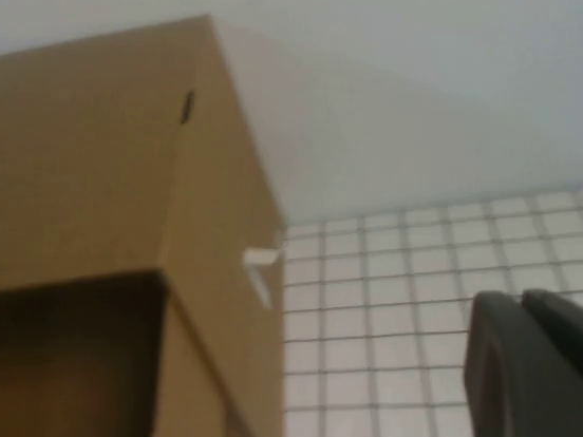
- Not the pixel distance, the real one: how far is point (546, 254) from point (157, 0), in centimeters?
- about 47.6 centimeters
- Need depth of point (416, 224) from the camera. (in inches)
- about 29.9 inches
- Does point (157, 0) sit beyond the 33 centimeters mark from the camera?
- yep
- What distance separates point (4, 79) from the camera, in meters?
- about 0.626 meters
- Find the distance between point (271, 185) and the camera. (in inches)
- about 30.3 inches
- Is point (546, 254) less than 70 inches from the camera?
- yep
